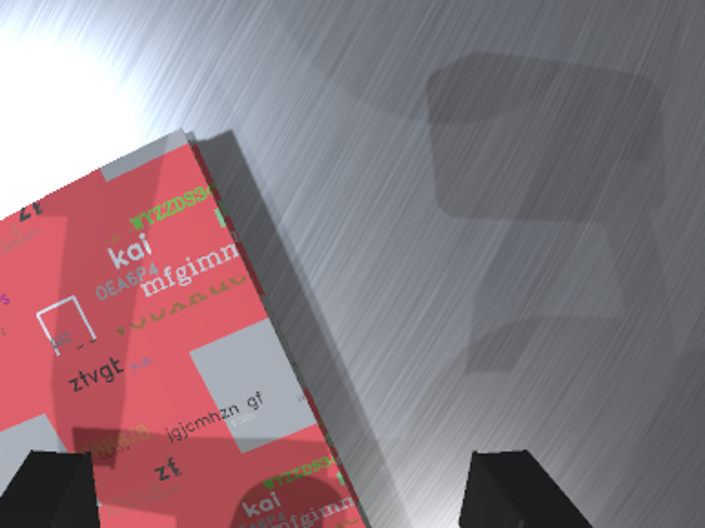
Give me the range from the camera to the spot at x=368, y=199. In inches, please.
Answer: 6.4
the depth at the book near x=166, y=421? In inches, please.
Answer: 5.5
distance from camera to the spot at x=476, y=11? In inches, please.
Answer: 6.2
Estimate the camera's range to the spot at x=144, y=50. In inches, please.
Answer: 5.7
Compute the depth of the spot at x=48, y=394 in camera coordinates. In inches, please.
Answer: 5.2
